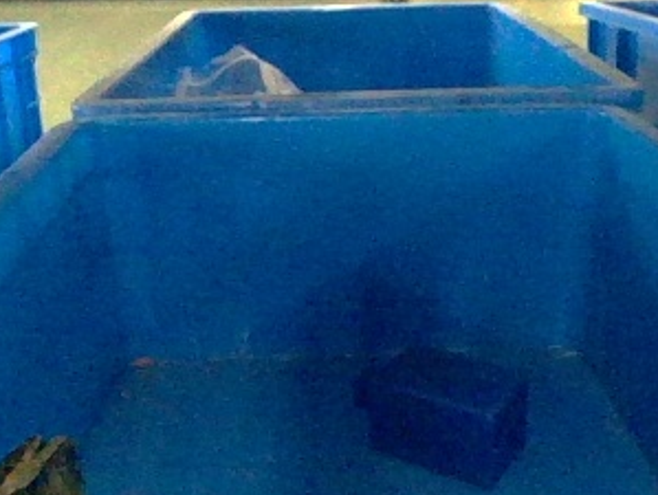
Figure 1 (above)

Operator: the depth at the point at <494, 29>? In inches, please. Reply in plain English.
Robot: The point at <494, 29> is at a depth of 36.4 inches.
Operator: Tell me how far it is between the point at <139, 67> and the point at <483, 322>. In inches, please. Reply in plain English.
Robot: The vector from the point at <139, 67> to the point at <483, 322> has a length of 12.5 inches.
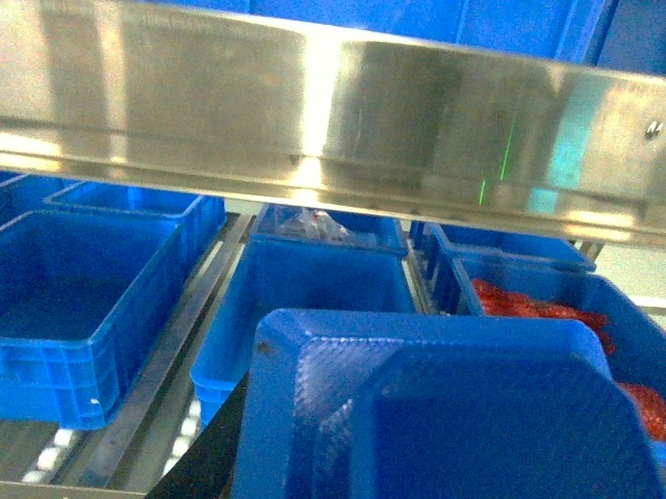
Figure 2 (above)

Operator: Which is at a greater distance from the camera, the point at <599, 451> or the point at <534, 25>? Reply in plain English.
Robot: From the camera's viewpoint, the farther of the point at <599, 451> and the point at <534, 25> is the point at <534, 25>.
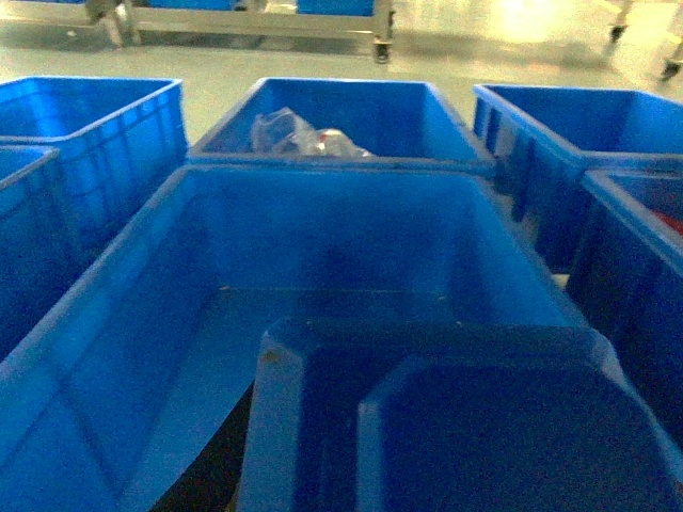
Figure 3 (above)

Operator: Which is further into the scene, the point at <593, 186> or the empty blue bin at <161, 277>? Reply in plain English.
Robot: Of the point at <593, 186> and the empty blue bin at <161, 277>, the one farther from the camera is the point at <593, 186>.
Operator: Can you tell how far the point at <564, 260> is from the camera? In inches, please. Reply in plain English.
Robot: The depth of the point at <564, 260> is 20.7 inches.
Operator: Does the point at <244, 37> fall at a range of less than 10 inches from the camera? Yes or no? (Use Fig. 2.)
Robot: Yes.
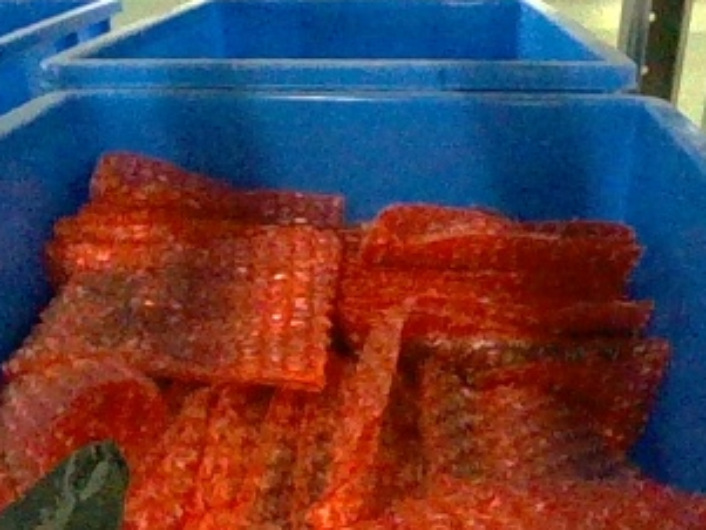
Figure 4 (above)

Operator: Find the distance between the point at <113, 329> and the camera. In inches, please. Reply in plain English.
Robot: The point at <113, 329> lies at roughly 16.6 inches from the camera.
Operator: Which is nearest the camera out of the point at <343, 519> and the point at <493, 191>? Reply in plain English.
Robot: Between the point at <343, 519> and the point at <493, 191>, the lens is nearest to the point at <343, 519>.
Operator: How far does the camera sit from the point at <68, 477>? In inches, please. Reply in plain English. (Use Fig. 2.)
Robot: The depth of the point at <68, 477> is 21.7 inches.
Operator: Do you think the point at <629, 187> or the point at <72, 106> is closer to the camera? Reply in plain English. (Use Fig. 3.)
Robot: Of the two, the point at <629, 187> and the point at <72, 106>, the one nearest the camera is the point at <629, 187>.
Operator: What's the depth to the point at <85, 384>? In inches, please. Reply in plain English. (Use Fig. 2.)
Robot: The point at <85, 384> lies at roughly 22.4 inches from the camera.
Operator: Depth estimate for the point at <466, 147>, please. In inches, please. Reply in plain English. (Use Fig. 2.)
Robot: Along the camera's viewing axis, the point at <466, 147> is 9.5 inches out.
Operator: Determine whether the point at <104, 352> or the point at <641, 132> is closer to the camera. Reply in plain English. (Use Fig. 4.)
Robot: Of the point at <104, 352> and the point at <641, 132>, nearest the camera position is the point at <104, 352>.
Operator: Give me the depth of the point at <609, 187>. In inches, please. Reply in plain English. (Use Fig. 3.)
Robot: From where the picture was taken, the point at <609, 187> is about 16.9 inches away.
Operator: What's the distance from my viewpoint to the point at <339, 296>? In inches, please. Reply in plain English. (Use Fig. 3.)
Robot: From where the picture was taken, the point at <339, 296> is about 20.4 inches away.
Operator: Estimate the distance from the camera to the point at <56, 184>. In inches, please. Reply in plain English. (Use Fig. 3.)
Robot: In camera coordinates, the point at <56, 184> has a depth of 18.9 inches.
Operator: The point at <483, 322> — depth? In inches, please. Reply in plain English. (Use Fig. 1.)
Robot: The estimated depth of the point at <483, 322> from the camera is 21.2 inches.
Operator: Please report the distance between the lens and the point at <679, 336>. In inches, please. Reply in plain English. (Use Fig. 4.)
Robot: The photo places the point at <679, 336> at a depth of 15.6 inches.
